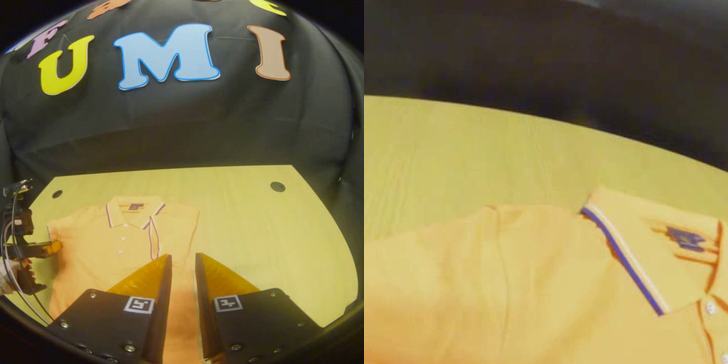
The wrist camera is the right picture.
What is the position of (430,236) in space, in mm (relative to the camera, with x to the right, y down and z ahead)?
(-71, 38, 208)

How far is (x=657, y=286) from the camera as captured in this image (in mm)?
243

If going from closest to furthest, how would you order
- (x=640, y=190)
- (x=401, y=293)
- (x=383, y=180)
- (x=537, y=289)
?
(x=401, y=293)
(x=537, y=289)
(x=383, y=180)
(x=640, y=190)

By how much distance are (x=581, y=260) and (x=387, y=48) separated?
369 mm

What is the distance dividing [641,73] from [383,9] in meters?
0.346

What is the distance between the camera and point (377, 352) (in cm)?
13.1

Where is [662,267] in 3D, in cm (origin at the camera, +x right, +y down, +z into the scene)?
(9.6, 6.5, 26.3)

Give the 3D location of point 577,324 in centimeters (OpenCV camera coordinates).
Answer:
(2.3, 8.8, 19.1)

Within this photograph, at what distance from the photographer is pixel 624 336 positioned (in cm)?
19.8

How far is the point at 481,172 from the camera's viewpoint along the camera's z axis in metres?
0.308

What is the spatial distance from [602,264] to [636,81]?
342 mm

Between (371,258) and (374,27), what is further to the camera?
(374,27)

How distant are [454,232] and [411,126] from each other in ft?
0.615

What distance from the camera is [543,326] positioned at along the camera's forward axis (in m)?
0.180

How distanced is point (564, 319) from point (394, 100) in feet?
1.163

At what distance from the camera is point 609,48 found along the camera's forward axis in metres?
0.452

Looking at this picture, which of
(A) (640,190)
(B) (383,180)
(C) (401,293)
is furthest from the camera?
(A) (640,190)

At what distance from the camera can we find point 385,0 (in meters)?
0.374

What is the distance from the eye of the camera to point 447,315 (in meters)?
0.162

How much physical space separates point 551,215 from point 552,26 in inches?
11.85

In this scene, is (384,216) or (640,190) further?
(640,190)

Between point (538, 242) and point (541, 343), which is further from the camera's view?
point (538, 242)

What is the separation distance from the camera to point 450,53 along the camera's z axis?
0.423m
